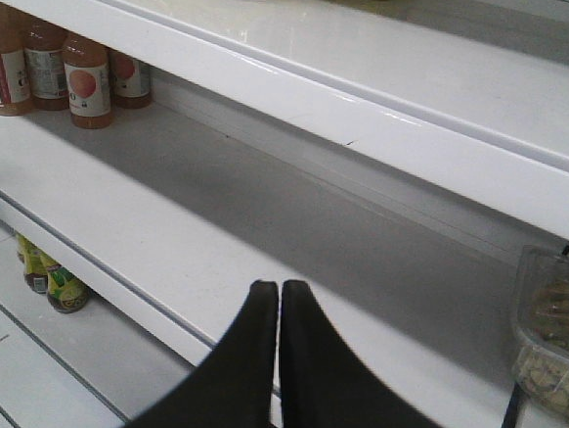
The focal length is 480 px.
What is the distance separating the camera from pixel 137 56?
35.4 cm

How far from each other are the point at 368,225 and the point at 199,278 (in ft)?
0.803

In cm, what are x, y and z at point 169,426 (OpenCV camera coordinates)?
(-1.4, 2.7, 6.3)

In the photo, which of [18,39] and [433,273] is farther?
[18,39]

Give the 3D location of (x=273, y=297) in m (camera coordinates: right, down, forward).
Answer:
(-0.002, 0.018, 0.108)

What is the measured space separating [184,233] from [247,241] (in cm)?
8.0

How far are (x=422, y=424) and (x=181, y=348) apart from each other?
468 millimetres

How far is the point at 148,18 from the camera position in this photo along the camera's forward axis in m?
0.351

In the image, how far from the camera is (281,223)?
647 millimetres

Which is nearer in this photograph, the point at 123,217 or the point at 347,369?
the point at 347,369

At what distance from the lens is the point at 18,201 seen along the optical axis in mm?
638

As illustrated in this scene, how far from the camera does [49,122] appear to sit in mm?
797

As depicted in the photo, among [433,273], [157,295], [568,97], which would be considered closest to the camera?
[568,97]

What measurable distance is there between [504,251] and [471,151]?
0.440 metres

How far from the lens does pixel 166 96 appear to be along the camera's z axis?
869 mm

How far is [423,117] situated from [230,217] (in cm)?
41.9

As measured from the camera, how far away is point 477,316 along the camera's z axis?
1.812 feet

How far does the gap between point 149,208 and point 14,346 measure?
341mm

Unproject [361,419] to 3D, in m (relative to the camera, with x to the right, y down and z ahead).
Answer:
(0.010, 0.027, 0.066)

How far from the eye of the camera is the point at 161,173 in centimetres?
71.3

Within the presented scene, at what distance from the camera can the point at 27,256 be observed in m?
0.806

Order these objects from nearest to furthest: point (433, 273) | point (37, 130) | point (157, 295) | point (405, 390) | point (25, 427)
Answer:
point (405, 390) → point (157, 295) → point (433, 273) → point (25, 427) → point (37, 130)

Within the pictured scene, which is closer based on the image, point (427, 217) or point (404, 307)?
point (404, 307)
